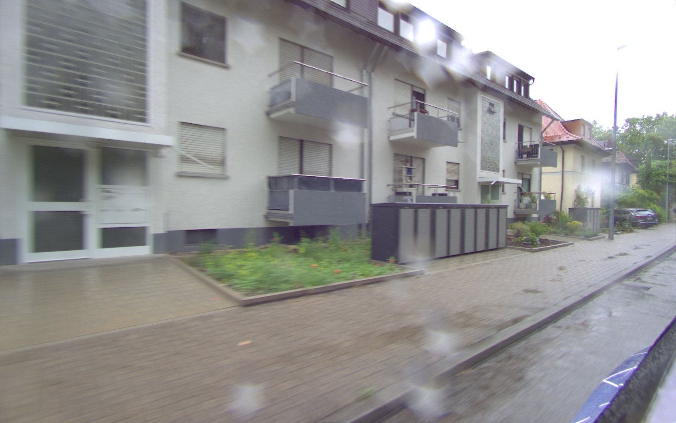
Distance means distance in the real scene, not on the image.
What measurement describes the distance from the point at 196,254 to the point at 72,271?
2.39 m

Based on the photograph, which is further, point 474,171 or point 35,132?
point 474,171

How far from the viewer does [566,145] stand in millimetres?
27266

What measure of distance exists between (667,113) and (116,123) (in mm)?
89788

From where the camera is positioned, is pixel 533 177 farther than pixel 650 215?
No

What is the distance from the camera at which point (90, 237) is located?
6901 mm

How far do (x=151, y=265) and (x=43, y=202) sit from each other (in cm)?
218

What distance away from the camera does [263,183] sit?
9977 millimetres

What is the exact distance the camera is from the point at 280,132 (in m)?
10.3

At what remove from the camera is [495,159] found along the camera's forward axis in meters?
17.5

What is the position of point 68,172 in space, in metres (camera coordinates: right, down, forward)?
(-5.04, -0.63, 6.65)

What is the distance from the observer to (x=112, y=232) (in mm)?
7073

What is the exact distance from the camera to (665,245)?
44.3 ft

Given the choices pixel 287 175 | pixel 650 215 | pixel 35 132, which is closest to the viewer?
pixel 35 132

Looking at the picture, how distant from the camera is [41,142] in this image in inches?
251

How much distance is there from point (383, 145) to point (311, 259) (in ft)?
22.3

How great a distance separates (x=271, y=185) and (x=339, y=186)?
76.4 inches

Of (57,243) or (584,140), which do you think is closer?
(57,243)

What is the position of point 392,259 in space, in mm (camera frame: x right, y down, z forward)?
(1211, 1027, 7176)

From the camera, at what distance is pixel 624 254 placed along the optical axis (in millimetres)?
10940

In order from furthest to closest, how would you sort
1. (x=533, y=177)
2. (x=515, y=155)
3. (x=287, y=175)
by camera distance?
(x=533, y=177) → (x=515, y=155) → (x=287, y=175)

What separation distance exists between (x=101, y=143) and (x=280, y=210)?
4.43 meters

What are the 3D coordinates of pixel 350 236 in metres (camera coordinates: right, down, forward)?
(0.49, 0.81, 10.08)
